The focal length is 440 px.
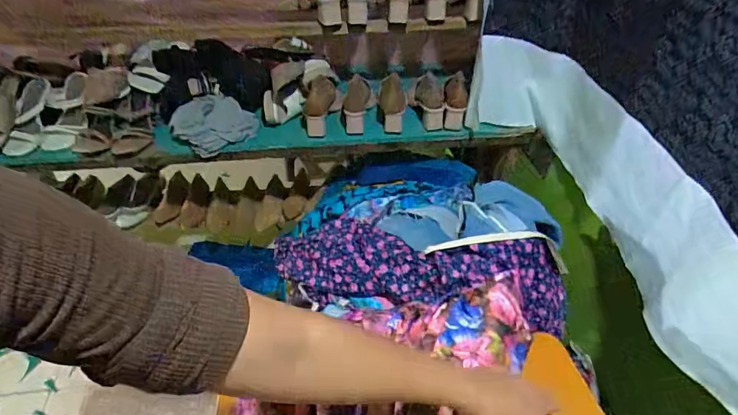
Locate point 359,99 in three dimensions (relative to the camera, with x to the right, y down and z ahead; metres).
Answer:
(-0.025, -0.296, 1.197)

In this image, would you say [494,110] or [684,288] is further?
[494,110]

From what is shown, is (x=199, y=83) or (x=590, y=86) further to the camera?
(x=199, y=83)

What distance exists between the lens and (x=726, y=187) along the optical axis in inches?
24.59

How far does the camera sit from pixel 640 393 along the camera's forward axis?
0.98 metres

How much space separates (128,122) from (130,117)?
0.02 metres

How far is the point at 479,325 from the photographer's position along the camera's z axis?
0.56 meters

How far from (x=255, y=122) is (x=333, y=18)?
1.066 feet

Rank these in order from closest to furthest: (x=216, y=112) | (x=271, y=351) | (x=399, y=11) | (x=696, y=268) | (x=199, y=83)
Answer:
(x=271, y=351) < (x=696, y=268) < (x=399, y=11) < (x=216, y=112) < (x=199, y=83)

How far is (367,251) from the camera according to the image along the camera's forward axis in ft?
2.43

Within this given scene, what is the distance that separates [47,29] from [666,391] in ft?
5.72

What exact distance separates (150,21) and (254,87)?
339 millimetres

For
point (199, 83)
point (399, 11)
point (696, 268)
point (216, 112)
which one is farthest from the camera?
point (199, 83)

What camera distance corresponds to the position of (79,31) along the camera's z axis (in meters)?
1.17

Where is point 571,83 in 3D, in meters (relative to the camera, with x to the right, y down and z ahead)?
(0.511, -0.314, 1.101)

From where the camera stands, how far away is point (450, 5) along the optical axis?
3.364ft

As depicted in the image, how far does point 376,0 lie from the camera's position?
3.513ft

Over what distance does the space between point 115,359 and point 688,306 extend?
2.594ft

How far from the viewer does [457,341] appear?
21.71 inches

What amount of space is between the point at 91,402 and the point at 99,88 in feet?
2.69

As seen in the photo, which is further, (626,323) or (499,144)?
(499,144)

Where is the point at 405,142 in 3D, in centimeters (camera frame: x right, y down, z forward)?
(9.8, -17.4, 116.6)

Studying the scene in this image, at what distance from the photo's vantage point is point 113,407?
3.763 feet
